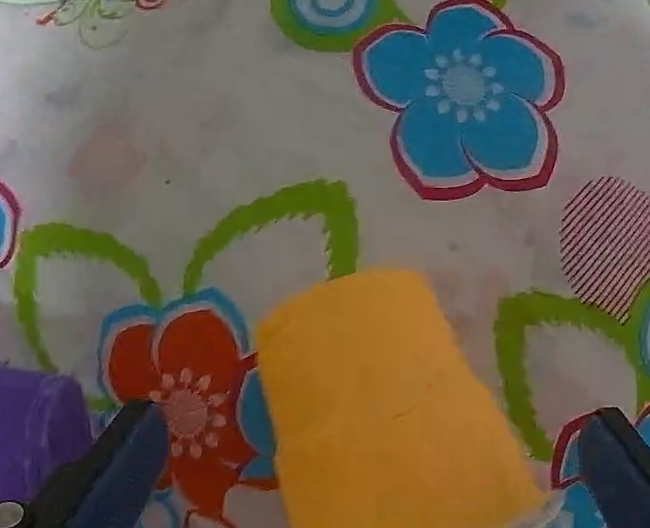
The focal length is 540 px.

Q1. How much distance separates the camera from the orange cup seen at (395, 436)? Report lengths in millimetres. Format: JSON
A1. {"estimate_mm": 115}

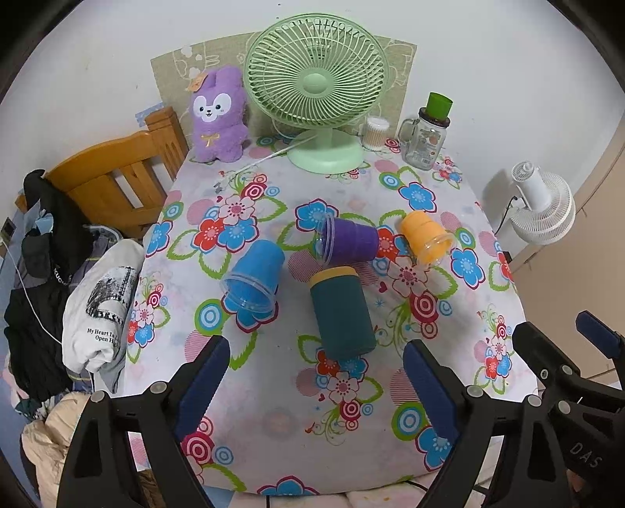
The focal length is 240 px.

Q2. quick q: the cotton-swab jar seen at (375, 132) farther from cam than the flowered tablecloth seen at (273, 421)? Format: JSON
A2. {"estimate": true}

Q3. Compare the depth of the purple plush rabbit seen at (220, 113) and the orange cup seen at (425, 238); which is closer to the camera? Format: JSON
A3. {"estimate": "orange cup"}

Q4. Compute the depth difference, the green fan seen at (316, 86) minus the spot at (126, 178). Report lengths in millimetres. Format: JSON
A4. {"estimate_mm": -262}

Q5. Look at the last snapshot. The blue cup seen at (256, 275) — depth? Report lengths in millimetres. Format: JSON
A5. {"estimate_mm": 286}

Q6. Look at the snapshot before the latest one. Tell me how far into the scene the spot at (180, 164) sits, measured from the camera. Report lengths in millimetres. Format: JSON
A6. {"estimate_mm": 192}

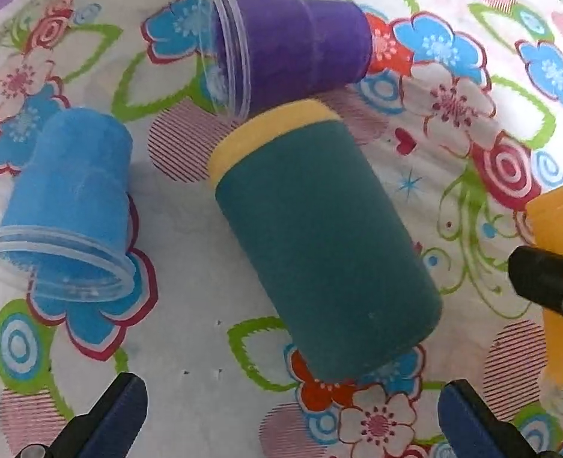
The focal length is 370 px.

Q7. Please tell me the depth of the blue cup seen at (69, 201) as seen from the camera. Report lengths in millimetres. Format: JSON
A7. {"estimate_mm": 134}

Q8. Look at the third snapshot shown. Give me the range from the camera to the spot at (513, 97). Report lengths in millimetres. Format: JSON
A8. {"estimate_mm": 219}

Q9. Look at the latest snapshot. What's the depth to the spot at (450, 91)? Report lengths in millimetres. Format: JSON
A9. {"estimate_mm": 218}

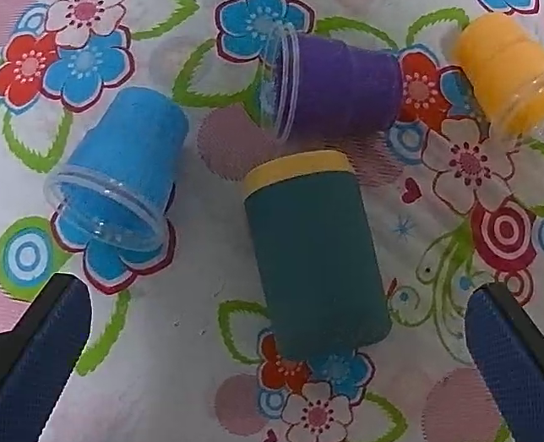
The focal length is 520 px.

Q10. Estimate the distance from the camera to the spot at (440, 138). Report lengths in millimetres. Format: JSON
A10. {"estimate_mm": 351}

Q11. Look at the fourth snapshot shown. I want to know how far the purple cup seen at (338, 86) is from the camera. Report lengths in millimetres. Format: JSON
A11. {"estimate_mm": 298}

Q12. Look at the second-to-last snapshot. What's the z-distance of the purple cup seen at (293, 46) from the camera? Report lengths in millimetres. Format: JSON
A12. {"estimate_mm": 159}

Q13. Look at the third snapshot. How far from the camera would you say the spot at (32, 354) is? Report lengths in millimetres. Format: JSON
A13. {"estimate_mm": 172}

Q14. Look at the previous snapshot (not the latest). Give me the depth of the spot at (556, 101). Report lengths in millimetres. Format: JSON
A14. {"estimate_mm": 222}

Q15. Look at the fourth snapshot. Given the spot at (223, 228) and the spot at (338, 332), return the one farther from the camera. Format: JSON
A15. {"estimate": "spot at (223, 228)"}

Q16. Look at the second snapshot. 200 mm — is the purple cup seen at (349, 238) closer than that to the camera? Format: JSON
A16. {"estimate": false}

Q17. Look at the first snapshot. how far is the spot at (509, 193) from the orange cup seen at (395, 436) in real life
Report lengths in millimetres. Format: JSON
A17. {"estimate_mm": 111}

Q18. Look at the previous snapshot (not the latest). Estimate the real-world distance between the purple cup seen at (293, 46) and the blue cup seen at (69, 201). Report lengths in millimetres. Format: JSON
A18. {"estimate_mm": 120}

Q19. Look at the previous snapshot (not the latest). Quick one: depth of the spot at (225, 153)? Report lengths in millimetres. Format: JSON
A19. {"estimate_mm": 150}

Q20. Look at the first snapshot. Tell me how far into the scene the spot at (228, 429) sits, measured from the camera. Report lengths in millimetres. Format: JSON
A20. {"estimate_mm": 172}

